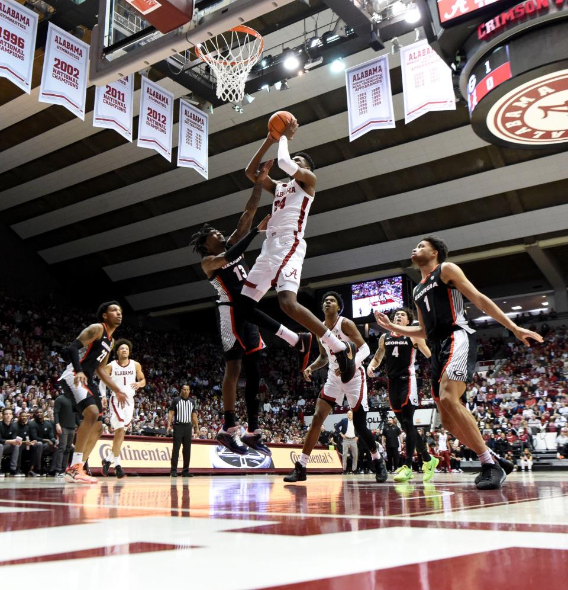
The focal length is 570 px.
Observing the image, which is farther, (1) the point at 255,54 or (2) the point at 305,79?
(2) the point at 305,79

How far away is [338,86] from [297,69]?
5.74m

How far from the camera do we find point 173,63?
529 inches

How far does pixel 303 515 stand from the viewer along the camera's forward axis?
2102 mm

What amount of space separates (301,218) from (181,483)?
115 inches

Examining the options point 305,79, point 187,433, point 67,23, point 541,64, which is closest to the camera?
point 541,64

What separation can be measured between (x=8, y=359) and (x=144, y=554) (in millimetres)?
19759

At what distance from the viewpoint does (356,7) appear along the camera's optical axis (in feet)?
38.5

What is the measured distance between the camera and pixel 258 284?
4.48 m

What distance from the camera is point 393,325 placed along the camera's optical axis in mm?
4500

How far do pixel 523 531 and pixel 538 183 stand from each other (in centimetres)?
2220

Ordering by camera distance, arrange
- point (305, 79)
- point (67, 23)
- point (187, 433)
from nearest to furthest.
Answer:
point (187, 433) < point (67, 23) < point (305, 79)

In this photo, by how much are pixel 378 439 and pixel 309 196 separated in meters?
13.4

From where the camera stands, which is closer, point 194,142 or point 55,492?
point 55,492

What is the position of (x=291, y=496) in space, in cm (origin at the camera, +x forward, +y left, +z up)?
(341, -4, -120)

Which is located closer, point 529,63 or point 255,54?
point 529,63

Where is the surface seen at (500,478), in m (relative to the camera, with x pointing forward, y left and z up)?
(3.93, -1.48, -1.26)

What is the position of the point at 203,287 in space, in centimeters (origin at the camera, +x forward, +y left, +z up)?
(2969, 419, 38)

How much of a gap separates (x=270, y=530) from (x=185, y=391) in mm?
8579

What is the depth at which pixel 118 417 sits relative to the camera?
8414 mm

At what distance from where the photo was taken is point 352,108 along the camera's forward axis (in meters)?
12.6

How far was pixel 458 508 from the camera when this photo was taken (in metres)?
2.37

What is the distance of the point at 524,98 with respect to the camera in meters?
7.70
